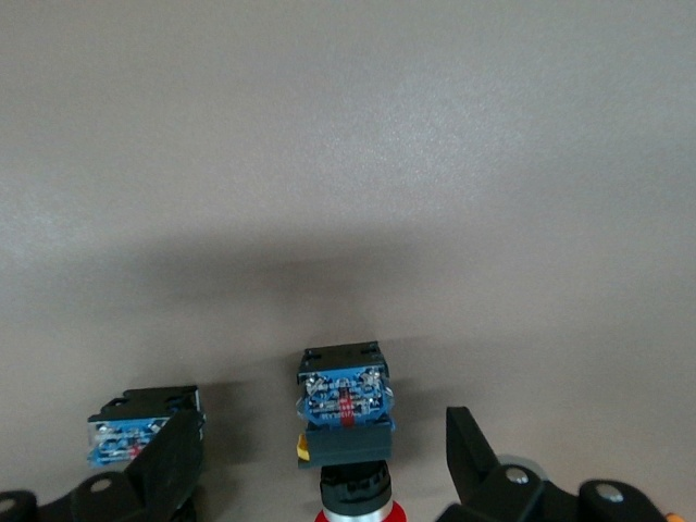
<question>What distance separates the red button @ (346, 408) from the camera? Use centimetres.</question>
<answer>16.0 centimetres</answer>
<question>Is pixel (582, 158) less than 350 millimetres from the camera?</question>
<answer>Yep</answer>
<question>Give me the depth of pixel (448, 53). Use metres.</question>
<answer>0.168 metres</answer>
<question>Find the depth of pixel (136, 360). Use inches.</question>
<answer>7.3 inches</answer>
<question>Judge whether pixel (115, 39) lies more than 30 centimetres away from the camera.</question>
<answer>Nope</answer>
